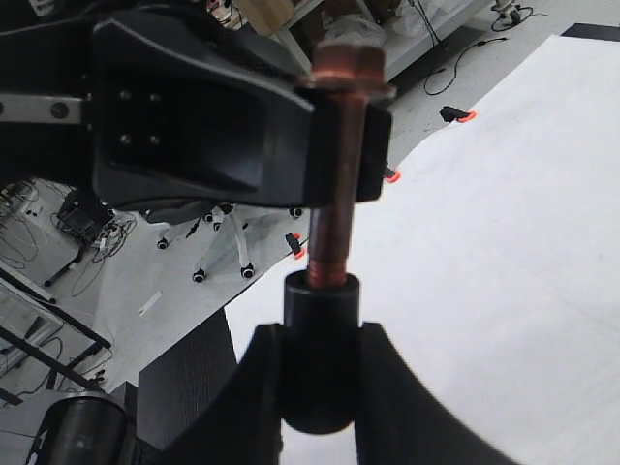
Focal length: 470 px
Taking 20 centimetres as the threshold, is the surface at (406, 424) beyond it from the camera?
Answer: No
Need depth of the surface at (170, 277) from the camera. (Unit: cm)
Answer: 219.3 centimetres
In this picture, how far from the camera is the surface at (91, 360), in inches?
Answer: 82.0 inches
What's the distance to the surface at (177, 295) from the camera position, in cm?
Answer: 204.3 centimetres
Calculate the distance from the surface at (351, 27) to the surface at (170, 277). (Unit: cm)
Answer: 140.1 centimetres
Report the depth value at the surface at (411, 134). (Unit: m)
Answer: 1.843 metres
